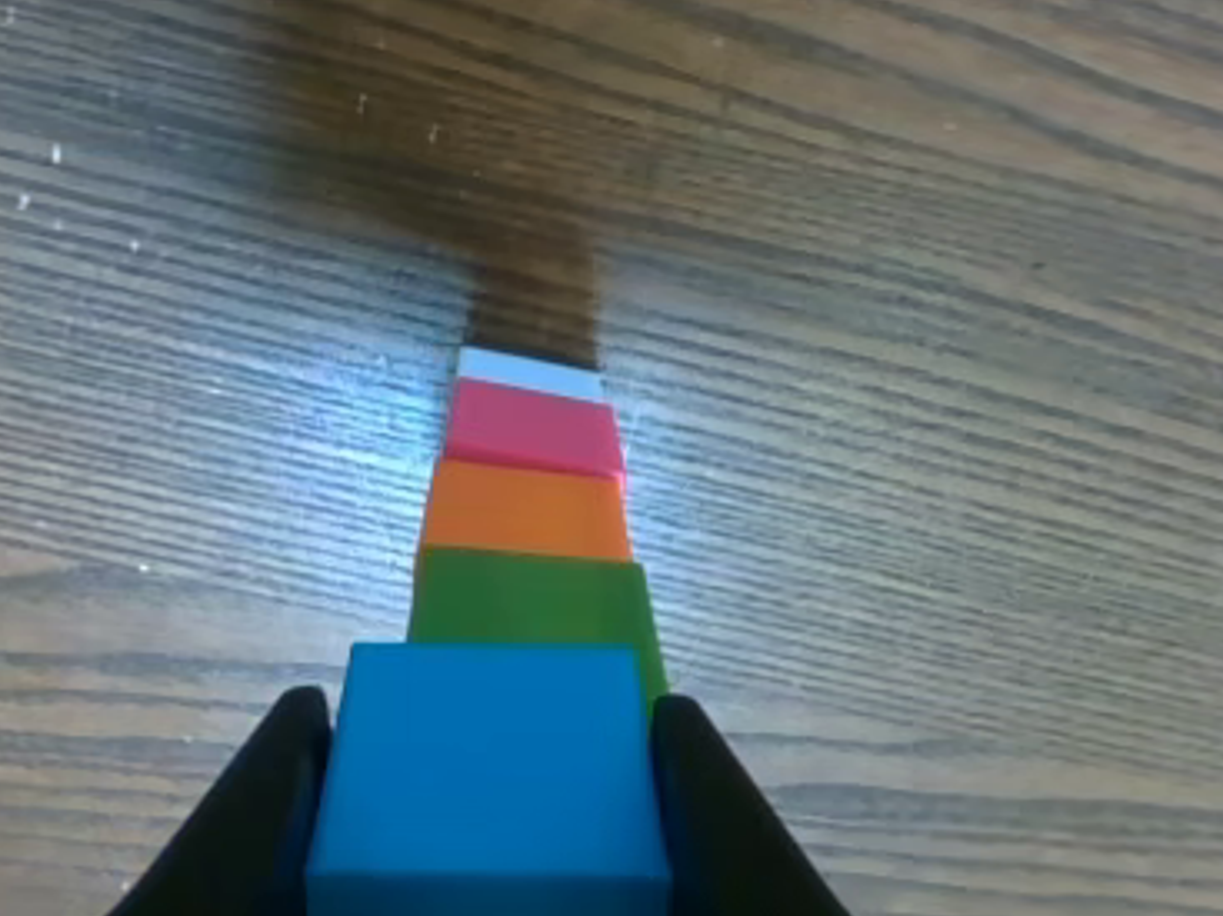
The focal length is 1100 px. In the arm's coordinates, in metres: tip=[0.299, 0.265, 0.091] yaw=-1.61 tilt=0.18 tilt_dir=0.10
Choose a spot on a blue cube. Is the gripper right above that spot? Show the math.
Blue cube: pixel (488, 791)
Where the gripper would land: (484, 755)
Error right in the image ≈ 0.001 m
Error up in the image ≈ 0.011 m, after correcting for the viewing angle (in raw pixels, the point is below the landing spot)
Image right, in the arm's axes = (cos(yaw), sin(yaw)) = (cos(-1.61), sin(-1.61)) = (-0.039, -0.999)
Image up, in the arm's axes = (-sin(yaw), cos(yaw)) = (0.999, -0.039)
Move = error right × image right + error up × image up = 0.001 × (-0.039, -0.999) + 0.011 × (0.999, -0.039) = (0.011, -0.001) m
Goal = tip + move = (0.299, 0.265) + (0.011, -0.001) = (0.310, 0.264) m
Length of the move = √(0.011² + (-0.001)²) = 0.011 m
Lined up (within 0.02 m)? 0.011 < 0.02, so yes
